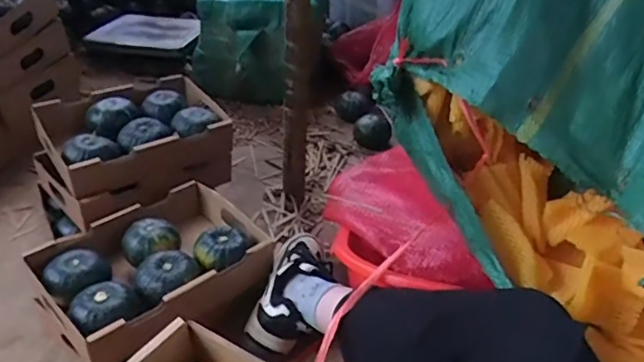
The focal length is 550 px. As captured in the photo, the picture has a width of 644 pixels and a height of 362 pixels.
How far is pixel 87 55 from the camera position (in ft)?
5.509

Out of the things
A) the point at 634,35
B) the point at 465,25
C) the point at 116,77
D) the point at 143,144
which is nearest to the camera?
the point at 634,35

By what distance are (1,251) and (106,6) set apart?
112.6 cm

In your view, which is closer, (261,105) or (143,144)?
(143,144)

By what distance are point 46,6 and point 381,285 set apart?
99.9 centimetres

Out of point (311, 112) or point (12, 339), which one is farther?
point (311, 112)

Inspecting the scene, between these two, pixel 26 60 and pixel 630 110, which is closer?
pixel 630 110

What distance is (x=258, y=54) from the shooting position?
1.486m

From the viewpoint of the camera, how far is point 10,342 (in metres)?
0.830

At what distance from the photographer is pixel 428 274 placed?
820 mm

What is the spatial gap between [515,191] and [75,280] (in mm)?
622

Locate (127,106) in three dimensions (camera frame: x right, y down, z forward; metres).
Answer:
(-0.362, -0.138, 1.029)

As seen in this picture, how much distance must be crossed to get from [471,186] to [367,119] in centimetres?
63.5

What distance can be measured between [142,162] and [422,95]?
0.507m

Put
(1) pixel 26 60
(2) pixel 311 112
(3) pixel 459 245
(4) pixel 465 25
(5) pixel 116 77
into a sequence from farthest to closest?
1. (5) pixel 116 77
2. (2) pixel 311 112
3. (1) pixel 26 60
4. (3) pixel 459 245
5. (4) pixel 465 25

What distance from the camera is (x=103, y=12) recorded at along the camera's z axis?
1831mm

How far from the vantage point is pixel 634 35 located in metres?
0.563

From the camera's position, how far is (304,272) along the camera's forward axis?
0.820 metres

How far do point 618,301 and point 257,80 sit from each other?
105.8cm

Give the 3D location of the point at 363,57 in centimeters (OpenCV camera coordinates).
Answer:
(11.4, -33.4, 150.0)

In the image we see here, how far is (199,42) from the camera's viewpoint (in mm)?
1483

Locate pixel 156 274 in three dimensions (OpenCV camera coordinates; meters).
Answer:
(-0.234, 0.132, 0.781)

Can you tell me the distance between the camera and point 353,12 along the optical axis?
184.8 centimetres
